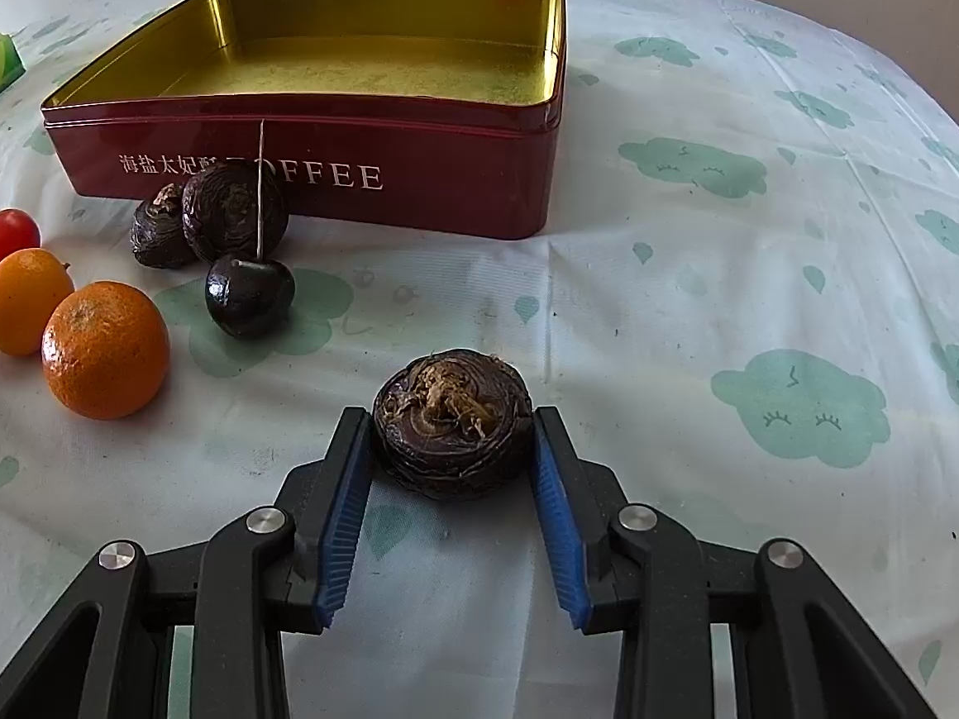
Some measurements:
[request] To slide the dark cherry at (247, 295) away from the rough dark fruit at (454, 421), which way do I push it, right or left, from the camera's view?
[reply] left
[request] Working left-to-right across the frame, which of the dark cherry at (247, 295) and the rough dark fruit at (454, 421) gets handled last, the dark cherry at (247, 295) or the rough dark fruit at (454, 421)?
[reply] the rough dark fruit
